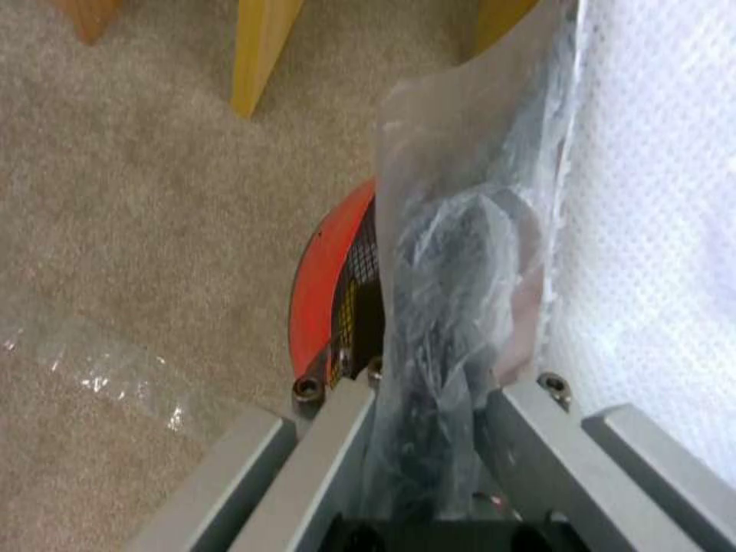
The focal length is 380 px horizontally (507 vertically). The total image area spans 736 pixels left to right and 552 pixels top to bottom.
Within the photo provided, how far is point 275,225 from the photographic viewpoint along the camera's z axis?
416 millimetres

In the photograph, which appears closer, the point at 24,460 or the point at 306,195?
the point at 24,460

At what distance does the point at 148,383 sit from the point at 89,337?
0.058m

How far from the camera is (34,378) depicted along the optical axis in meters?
0.307

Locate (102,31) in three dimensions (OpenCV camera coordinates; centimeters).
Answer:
(-27.8, -19.3, 39.3)

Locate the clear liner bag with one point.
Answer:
(452, 307)

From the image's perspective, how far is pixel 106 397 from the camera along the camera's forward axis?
32.2 centimetres

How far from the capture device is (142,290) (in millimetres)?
352

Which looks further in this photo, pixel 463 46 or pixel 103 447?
pixel 463 46

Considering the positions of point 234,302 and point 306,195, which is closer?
point 234,302

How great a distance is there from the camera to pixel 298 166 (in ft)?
1.452

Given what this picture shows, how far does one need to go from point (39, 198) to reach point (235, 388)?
8.56 inches

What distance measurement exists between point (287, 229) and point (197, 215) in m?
0.093

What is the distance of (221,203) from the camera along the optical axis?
15.70 inches

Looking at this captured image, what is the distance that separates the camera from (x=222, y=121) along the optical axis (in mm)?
420

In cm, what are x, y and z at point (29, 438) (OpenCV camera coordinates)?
(-26.7, 9.7, 29.7)

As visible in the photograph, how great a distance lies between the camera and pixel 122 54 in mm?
396

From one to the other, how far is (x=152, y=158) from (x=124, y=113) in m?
0.046
